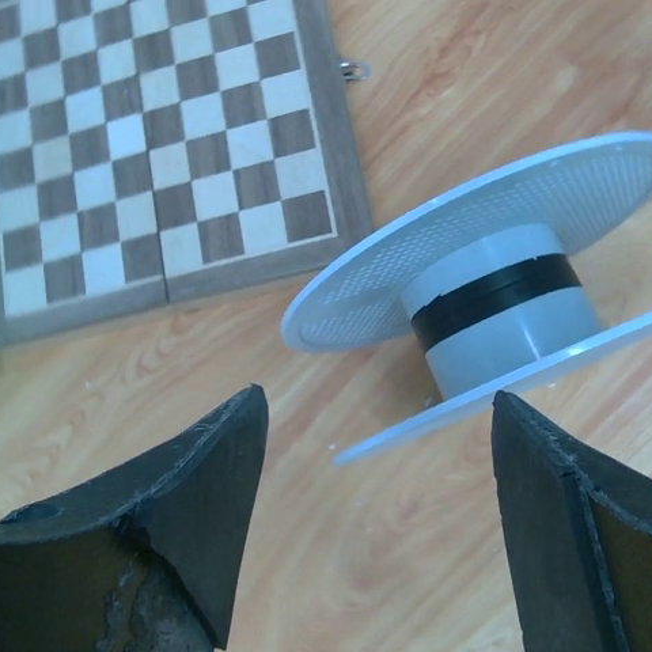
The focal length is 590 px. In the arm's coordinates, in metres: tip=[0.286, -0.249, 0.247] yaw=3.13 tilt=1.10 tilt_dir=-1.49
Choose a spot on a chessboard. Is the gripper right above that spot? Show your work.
Chessboard: pixel (166, 179)
Where the gripper would land: (443, 433)
Error right in the picture ≈ -0.187 m
Error up in the picture ≈ 0.171 m
Picture right, in the arm's axes = (cos(yaw), sin(yaw)) = (cos(3.13), sin(3.13)) = (-1.000, 0.012)
Picture up, in the arm's axes = (-sin(yaw), cos(yaw)) = (-0.012, -1.000)
Move = error right * picture right + error up * picture up = -0.187 * (-1.000, 0.012) + 0.171 * (-0.012, -1.000) = (0.185, -0.173) m
Target = tip + move = (0.286, -0.249) + (0.185, -0.173) = (0.471, -0.422) m
Distance to move = sqrt(0.185^2 + (-0.173)^2) = 0.253 m
Lined up (within 0.02 m)? 0.253 >= 0.02, so no
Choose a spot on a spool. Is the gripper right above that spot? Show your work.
Spool: pixel (458, 279)
Where the gripper would land: (443, 433)
Error right in the picture ≈ 0.016 m
Error up in the picture ≈ 0.059 m
Picture right, in the arm's axes = (cos(yaw), sin(yaw)) = (cos(3.13), sin(3.13)) = (-1.000, 0.012)
Picture up, in the arm's axes = (-sin(yaw), cos(yaw)) = (-0.012, -1.000)
Move = error right * picture right + error up * picture up = 0.016 * (-1.000, 0.012) + 0.059 * (-0.012, -1.000) = (-0.017, -0.059) m
Target = tip + move = (0.286, -0.249) + (-0.017, -0.059) = (0.269, -0.308) m
Distance to move = sqrt((-0.017)^2 + (-0.059)^2) = 0.061 m
Lined up (within 0.02 m)? 0.061 >= 0.02, so no
